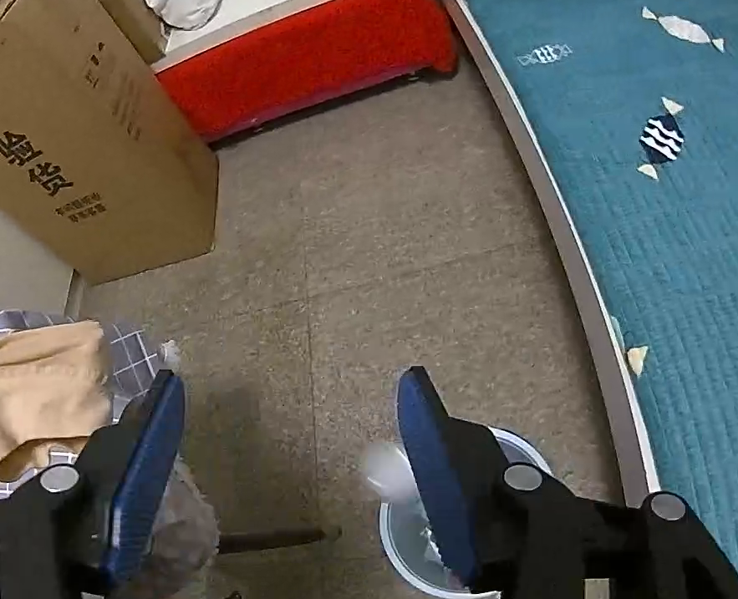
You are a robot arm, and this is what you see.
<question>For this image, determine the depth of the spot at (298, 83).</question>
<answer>About 131.4cm.</answer>
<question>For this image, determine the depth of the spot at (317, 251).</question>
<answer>About 125.1cm.</answer>
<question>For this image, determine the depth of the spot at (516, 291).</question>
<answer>About 105.8cm.</answer>
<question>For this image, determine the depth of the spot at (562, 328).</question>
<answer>About 99.1cm.</answer>
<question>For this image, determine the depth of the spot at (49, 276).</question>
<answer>About 126.9cm.</answer>
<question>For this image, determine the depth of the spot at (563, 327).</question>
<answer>About 99.2cm.</answer>
